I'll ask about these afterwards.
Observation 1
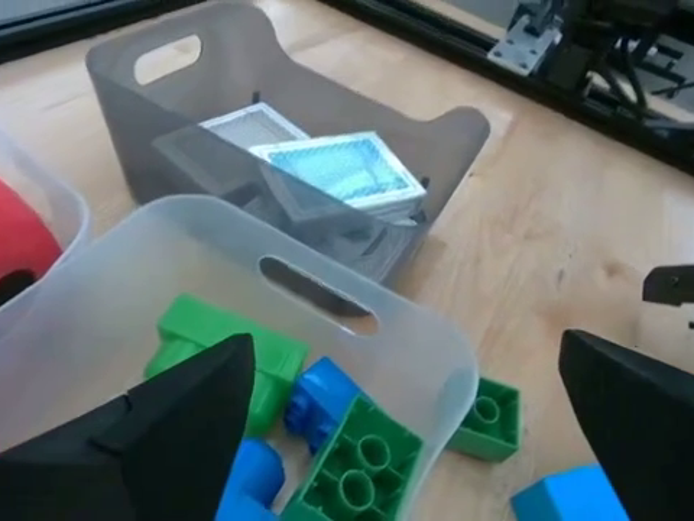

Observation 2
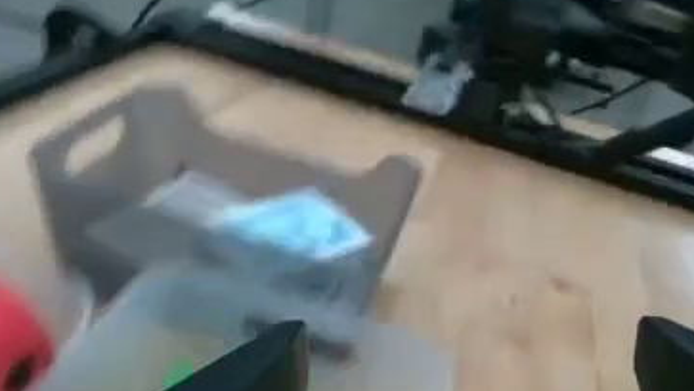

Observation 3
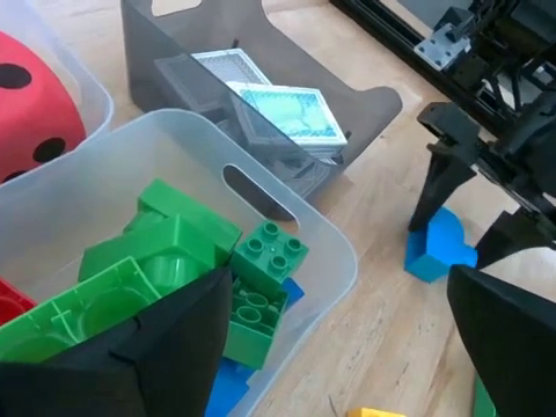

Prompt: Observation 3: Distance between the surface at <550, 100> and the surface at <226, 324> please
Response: 306 millimetres

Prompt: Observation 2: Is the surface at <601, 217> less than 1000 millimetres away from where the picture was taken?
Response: yes

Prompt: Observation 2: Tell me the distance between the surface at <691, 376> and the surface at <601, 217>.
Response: 526 millimetres

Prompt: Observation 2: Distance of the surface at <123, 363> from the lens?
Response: 264 millimetres

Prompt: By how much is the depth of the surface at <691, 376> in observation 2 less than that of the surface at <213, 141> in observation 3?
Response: 137 millimetres

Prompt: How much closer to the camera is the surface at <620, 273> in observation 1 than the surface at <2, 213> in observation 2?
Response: 80 millimetres

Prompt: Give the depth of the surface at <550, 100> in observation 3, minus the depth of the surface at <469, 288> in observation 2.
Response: -167 millimetres

